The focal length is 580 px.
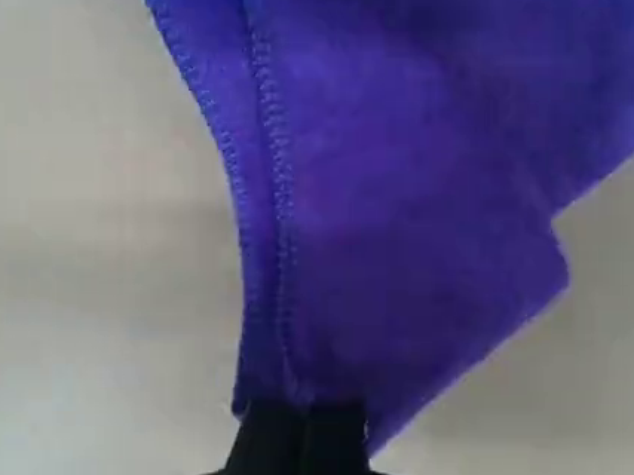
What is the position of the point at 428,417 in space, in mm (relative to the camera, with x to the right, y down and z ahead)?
(54, 88, 276)

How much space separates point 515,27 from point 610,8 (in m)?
0.027

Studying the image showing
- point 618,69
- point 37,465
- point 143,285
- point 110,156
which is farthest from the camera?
point 37,465

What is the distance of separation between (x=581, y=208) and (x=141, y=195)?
17.0cm

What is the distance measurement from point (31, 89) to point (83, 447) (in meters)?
0.214

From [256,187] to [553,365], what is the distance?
0.158 metres

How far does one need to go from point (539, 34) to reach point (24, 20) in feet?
0.568

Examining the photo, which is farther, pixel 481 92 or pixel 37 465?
pixel 37 465

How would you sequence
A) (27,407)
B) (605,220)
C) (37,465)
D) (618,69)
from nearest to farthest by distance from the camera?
1. (618,69)
2. (605,220)
3. (27,407)
4. (37,465)

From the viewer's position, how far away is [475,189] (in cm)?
19.2

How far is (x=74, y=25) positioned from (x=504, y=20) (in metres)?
0.144

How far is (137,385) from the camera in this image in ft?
0.976

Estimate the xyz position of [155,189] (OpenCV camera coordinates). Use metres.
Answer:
(-0.064, -0.019, 0.233)

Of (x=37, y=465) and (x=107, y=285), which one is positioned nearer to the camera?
(x=107, y=285)

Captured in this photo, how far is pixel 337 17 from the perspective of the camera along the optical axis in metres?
0.181

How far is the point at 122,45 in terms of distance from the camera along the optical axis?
0.203 meters

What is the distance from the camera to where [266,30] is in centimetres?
17.5

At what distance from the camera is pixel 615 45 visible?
172mm

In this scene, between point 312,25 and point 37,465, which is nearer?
point 312,25

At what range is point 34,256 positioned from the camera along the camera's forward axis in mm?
262

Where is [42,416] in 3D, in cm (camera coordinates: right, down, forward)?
(-15.4, 10.1, 32.5)

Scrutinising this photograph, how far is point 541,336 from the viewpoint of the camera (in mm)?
239

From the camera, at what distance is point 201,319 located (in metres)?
0.266
